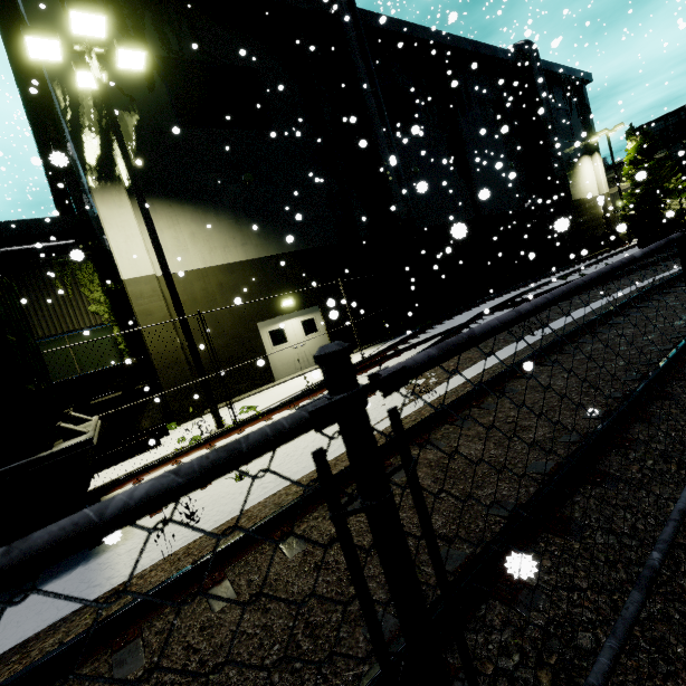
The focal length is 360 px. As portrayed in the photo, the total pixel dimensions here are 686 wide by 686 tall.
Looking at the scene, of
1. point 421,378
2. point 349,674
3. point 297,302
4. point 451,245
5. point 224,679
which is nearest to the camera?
point 349,674

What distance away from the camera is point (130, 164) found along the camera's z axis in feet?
29.1

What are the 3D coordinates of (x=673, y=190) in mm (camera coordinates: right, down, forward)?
(26682, -12335, 28549)

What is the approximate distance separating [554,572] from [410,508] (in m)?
1.40

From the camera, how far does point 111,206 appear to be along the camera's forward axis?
37.5ft

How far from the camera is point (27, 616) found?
3.79 m

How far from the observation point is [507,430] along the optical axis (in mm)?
4523

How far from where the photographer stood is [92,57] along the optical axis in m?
8.58

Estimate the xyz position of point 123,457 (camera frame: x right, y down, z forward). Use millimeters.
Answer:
(-5831, 3038, 9575)

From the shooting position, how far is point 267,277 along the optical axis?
578 inches

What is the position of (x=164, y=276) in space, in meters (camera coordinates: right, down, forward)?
(-4.52, -1.69, 9.10)

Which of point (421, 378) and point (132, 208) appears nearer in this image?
point (421, 378)

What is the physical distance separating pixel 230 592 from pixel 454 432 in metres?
3.20

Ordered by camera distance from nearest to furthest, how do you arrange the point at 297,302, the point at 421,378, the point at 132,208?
the point at 421,378 < the point at 132,208 < the point at 297,302

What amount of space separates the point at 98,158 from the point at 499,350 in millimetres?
13377

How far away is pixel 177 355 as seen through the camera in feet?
39.9

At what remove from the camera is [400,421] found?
702mm

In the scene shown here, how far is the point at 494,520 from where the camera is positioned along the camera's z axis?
305 centimetres

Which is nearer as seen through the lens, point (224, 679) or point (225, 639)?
point (224, 679)

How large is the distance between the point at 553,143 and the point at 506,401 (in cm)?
2798

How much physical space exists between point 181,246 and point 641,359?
13.4 meters

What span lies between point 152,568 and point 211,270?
11117 millimetres
